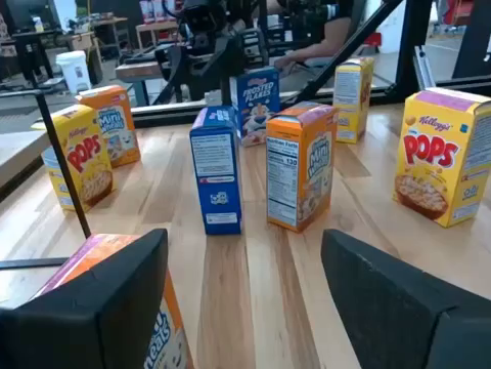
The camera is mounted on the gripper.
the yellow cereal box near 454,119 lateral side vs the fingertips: right
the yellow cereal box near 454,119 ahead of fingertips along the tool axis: 0.206 meters
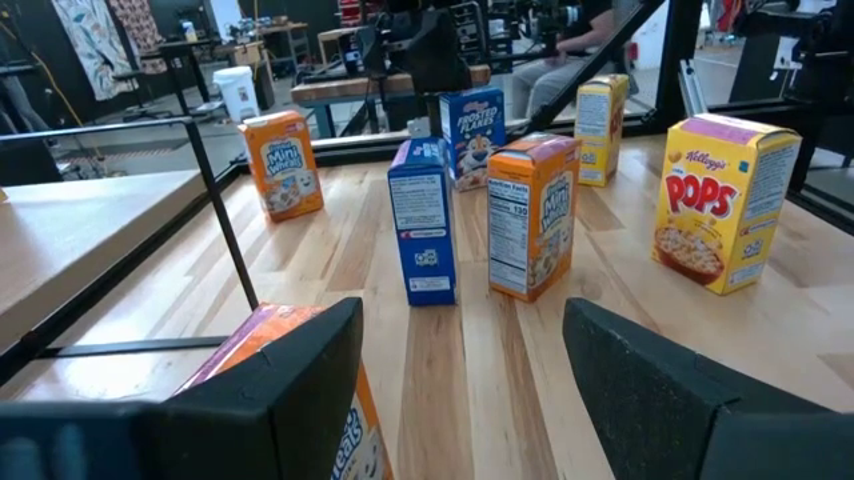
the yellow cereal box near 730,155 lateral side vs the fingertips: right
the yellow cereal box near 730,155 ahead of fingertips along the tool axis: 0.209 meters
